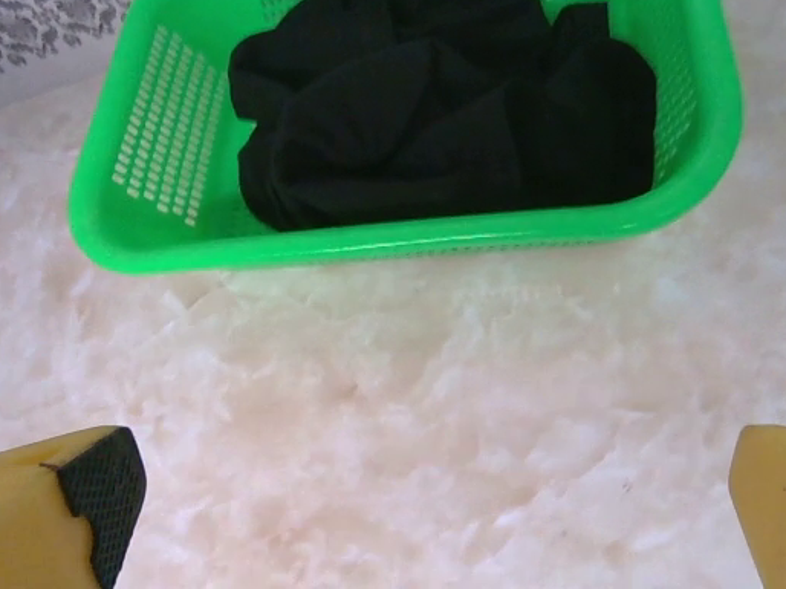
1. How far in the gripper's pointing direction does the black t-shirt located at (433,100) lie beyond the fingertips?
Roughly 0.258 m
2. Is the black t-shirt located at (433,100) within 0.018 m of the gripper's line of approach?
Yes
